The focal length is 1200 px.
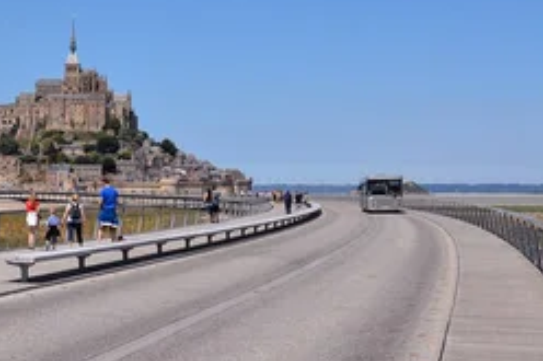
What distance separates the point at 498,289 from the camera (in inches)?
845

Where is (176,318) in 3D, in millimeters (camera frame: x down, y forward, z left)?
(1897, 16539, 1314)

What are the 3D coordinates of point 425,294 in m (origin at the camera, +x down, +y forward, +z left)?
(1.97, 21.48, -2.65)

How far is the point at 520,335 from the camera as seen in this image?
15.0 meters

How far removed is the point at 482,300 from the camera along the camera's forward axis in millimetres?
19524

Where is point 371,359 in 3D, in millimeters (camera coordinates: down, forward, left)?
(1924, 13210, -1050)

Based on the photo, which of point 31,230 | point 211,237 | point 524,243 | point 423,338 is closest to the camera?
point 423,338

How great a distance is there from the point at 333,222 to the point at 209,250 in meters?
26.2

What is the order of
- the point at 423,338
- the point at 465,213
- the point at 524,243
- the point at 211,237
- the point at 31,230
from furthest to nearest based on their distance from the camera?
the point at 465,213
the point at 211,237
the point at 524,243
the point at 31,230
the point at 423,338

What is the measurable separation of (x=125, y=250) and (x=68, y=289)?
294 inches

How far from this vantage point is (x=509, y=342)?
14.4m

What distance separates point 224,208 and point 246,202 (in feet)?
4.86

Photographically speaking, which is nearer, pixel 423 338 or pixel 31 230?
pixel 423 338

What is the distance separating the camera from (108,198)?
27.8 metres

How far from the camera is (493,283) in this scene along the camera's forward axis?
2291 cm

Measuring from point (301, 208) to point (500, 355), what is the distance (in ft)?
190

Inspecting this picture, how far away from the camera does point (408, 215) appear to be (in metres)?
72.4

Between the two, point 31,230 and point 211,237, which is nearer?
point 31,230

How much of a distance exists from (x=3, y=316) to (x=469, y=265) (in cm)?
1440

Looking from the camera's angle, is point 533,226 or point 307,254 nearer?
point 533,226

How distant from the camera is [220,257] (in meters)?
31.0

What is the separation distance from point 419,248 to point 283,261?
323 inches

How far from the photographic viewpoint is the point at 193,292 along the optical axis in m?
20.7
